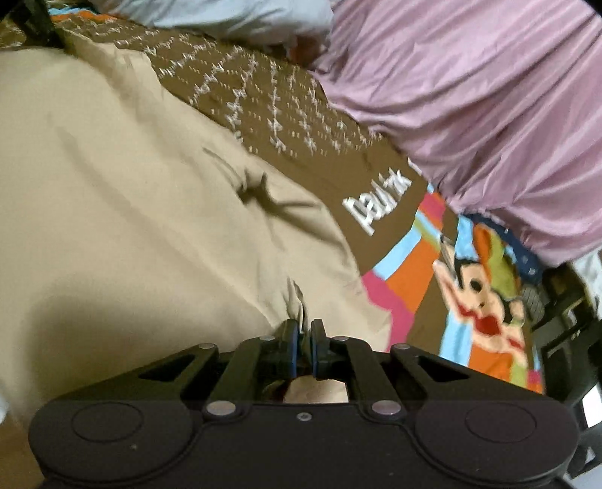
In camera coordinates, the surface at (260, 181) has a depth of 23.2cm.
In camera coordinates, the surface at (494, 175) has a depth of 97.4cm.
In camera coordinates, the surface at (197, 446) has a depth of 4.3cm.
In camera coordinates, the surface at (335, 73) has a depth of 102.4cm.
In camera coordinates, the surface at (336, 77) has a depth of 100.1cm.
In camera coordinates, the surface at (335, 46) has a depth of 99.6cm.
